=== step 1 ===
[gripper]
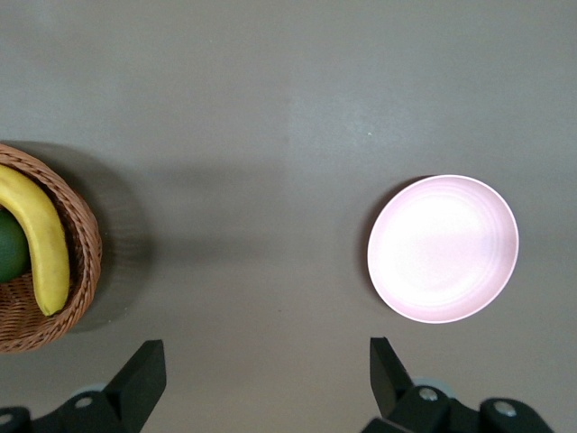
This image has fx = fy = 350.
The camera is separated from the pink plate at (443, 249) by 0.466 m.
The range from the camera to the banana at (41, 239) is 0.389 m.
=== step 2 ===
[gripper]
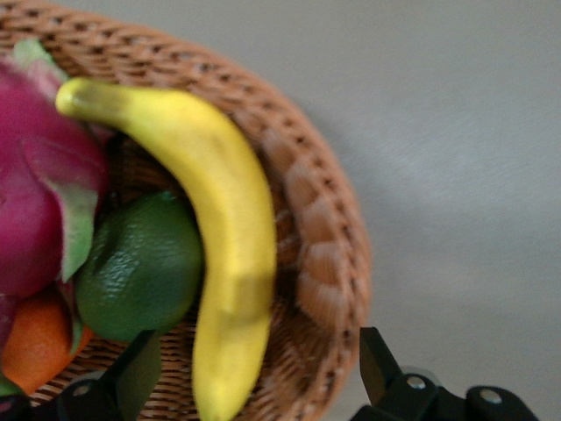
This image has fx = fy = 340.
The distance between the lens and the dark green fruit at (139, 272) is 0.171 m.
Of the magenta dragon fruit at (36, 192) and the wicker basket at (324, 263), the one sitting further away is the wicker basket.
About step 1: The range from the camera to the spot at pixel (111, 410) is 0.100 m.
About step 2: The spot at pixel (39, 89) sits 0.159 m from the camera.
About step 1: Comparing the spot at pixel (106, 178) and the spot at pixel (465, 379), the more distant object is the spot at pixel (465, 379).
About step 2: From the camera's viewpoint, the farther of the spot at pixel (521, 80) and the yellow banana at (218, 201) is the spot at pixel (521, 80).
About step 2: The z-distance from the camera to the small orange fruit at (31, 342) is 0.175 m.
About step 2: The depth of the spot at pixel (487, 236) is 0.232 m.
